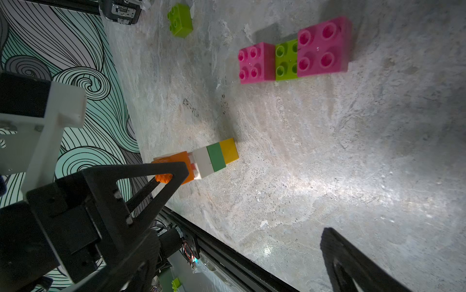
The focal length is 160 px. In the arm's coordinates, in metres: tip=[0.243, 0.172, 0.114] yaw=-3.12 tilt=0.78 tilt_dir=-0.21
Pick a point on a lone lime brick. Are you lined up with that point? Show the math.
Lone lime brick: at (179, 20)
Going straight down, the gripper lands at: (313, 171)
Gap right in the picture ~ -0.207 m
Gap up in the picture ~ 0.168 m
Picture right, in the arm's axes = (cos(yaw), sin(yaw)) = (cos(-3.12), sin(-3.12)) = (-1.000, -0.022)
Picture up, in the arm's axes = (-sin(yaw), cos(yaw)) = (0.022, -1.000)
Move = gap right * picture right + gap up * picture up = -0.207 * (-1.000, -0.022) + 0.168 * (0.022, -1.000) = (0.211, -0.163) m
New position = tip + move = (0.243, 0.172) + (0.211, -0.163) = (0.454, 0.009) m
Distance to move = sqrt(0.211**2 + (-0.163)**2) = 0.267 m
Lined up (within 0.02 m)? 0.267 >= 0.02, so no
